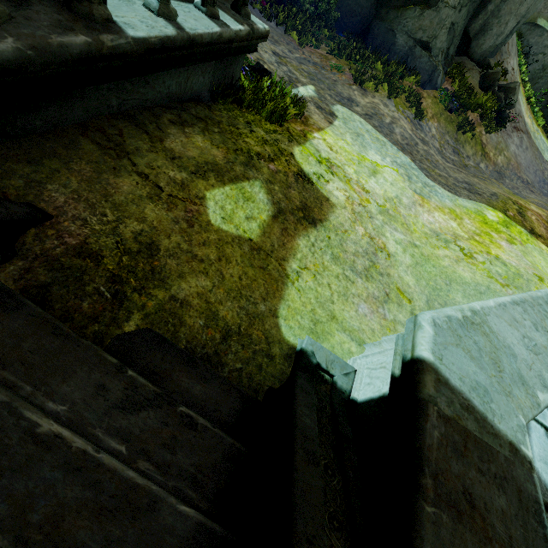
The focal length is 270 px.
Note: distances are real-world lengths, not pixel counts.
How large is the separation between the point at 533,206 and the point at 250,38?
1031cm

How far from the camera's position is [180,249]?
6.86 ft

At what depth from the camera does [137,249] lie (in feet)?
6.20

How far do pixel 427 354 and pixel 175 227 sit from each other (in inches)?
75.3

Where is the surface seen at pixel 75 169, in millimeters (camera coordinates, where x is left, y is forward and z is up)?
(1392, 1925, 737)

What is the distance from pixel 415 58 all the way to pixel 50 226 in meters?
13.2

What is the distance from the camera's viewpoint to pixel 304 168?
3918 mm

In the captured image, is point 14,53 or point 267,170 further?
point 267,170

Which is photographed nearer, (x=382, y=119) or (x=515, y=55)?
(x=382, y=119)

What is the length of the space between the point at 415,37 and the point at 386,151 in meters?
6.83

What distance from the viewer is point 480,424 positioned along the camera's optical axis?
1.35 m

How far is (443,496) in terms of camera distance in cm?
106

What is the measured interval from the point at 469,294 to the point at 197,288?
3.82 metres

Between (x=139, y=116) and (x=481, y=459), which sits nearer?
(x=481, y=459)

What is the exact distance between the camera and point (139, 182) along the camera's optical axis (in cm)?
215

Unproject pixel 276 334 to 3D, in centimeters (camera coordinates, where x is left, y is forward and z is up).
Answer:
(-2, 220, -48)

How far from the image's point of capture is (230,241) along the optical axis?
244cm

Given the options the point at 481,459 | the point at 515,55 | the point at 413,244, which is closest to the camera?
the point at 481,459

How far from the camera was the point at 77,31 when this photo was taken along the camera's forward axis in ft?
5.55

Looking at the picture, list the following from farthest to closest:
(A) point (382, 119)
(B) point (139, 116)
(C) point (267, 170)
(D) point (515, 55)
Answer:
(D) point (515, 55) → (A) point (382, 119) → (C) point (267, 170) → (B) point (139, 116)

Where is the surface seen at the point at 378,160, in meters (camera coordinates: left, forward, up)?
(-2.26, 5.89, 2.44)

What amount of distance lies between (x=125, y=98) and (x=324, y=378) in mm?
2859

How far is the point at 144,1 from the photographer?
2.32m
